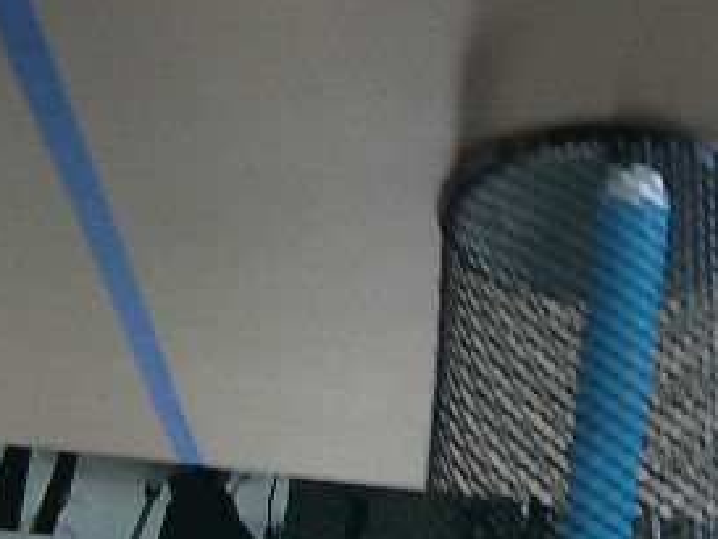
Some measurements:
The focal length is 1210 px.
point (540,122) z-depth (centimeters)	26.2
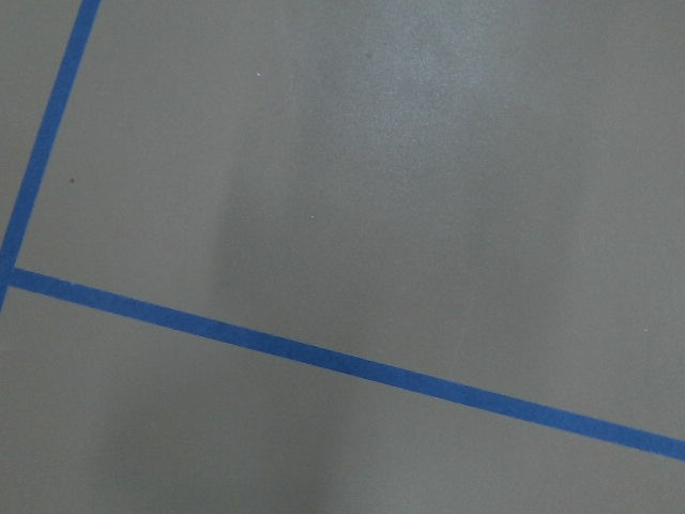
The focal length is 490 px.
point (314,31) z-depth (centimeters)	27.2
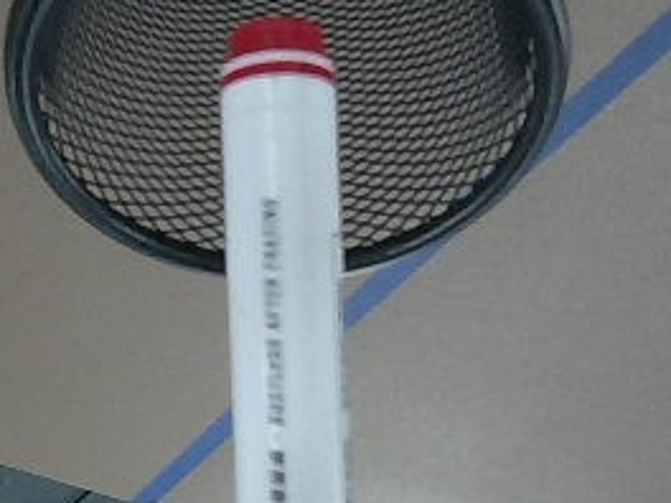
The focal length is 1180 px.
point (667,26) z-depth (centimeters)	32.8
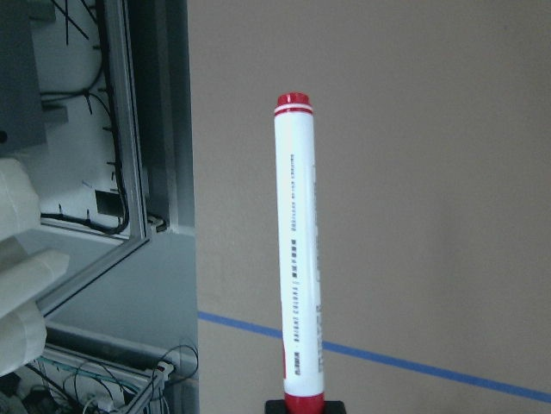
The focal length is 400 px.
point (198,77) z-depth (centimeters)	34.3
